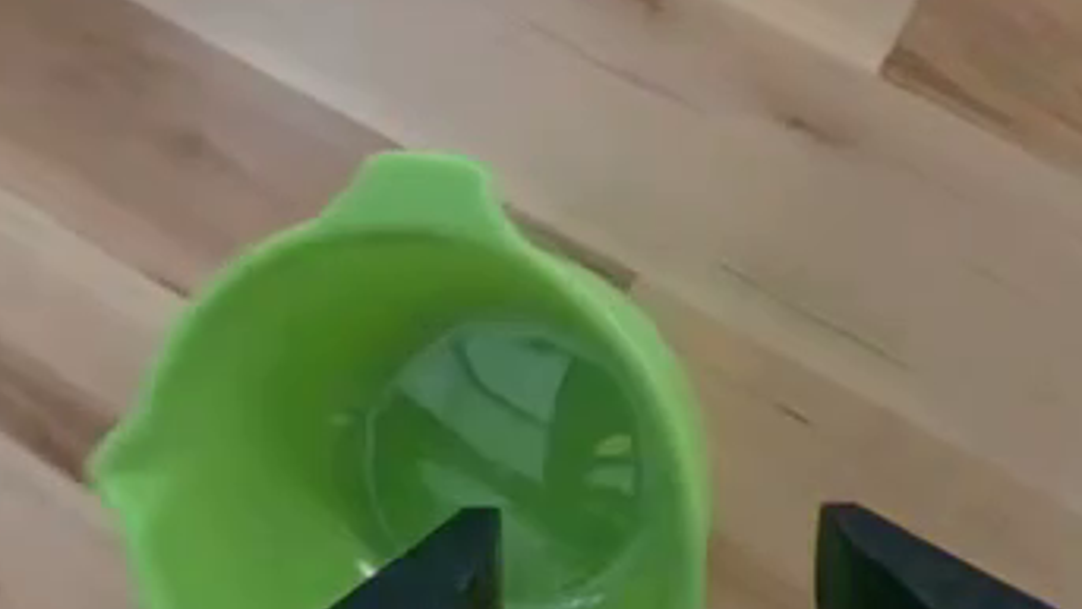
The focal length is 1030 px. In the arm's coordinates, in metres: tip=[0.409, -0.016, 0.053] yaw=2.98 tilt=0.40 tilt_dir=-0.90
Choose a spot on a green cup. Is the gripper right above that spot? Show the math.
Green cup: pixel (411, 373)
Spot straight below the gripper: (751, 454)
Offset right in the picture ~ -0.057 m
Offset up in the picture ~ 0.012 m
Picture right, in the arm's axes = (cos(yaw), sin(yaw)) = (cos(2.98), sin(2.98)) = (-0.987, 0.161)
Picture up, in the arm's axes = (-sin(yaw), cos(yaw)) = (-0.161, -0.987)
Move = offset right * picture right + offset up * picture up = -0.057 * (-0.987, 0.161) + 0.012 * (-0.161, -0.987) = (0.054, -0.021) m
Goal = tip + move = (0.409, -0.016) + (0.054, -0.021) = (0.463, -0.037) m
Distance to move = sqrt(0.054**2 + (-0.021)**2) = 0.058 m
Lined up (within 0.02 m)? 0.058 >= 0.02, so no
